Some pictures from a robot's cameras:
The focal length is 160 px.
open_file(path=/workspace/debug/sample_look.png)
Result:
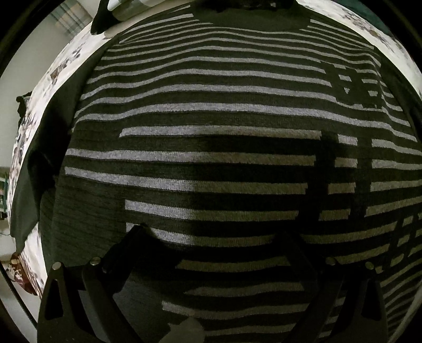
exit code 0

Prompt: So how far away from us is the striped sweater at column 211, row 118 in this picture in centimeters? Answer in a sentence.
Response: From where the picture was taken, the striped sweater at column 211, row 118 is about 12.9 cm away.

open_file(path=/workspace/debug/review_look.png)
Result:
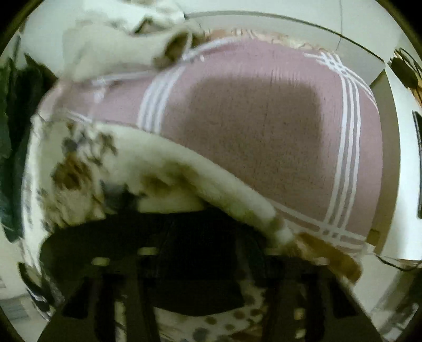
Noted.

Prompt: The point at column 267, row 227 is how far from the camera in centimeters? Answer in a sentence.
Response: From where the picture was taken, the point at column 267, row 227 is about 8.5 cm away.

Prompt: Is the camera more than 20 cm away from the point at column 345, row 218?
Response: No.

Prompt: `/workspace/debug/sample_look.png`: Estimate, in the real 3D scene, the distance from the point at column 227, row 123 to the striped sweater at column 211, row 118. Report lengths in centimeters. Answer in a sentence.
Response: Taking depth into account, the point at column 227, row 123 and the striped sweater at column 211, row 118 are 1.4 cm apart.

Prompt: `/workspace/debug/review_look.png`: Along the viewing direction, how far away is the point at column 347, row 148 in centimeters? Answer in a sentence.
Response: Measured from the camera, the point at column 347, row 148 is 10.3 cm away.

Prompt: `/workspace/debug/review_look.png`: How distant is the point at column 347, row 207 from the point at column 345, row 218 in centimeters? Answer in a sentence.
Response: The point at column 347, row 207 lies at a distance from the point at column 345, row 218 of about 1.1 cm.

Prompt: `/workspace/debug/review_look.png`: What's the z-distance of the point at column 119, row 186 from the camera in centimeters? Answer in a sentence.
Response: The distance between the camera and the point at column 119, row 186 comes out to 12.9 cm.

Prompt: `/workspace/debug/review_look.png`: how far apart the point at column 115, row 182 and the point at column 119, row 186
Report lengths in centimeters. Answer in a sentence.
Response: The direct distance between the point at column 115, row 182 and the point at column 119, row 186 works out to 0.7 cm.

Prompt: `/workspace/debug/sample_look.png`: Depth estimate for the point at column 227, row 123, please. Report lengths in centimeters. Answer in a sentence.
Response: In camera coordinates, the point at column 227, row 123 has a depth of 12.7 cm.

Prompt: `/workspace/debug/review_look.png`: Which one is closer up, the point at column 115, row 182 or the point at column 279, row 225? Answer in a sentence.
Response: From the camera's viewpoint, the closer of the point at column 115, row 182 and the point at column 279, row 225 is the point at column 279, row 225.

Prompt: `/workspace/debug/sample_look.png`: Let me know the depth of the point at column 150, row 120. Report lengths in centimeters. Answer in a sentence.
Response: The photo places the point at column 150, row 120 at a depth of 13.4 cm.

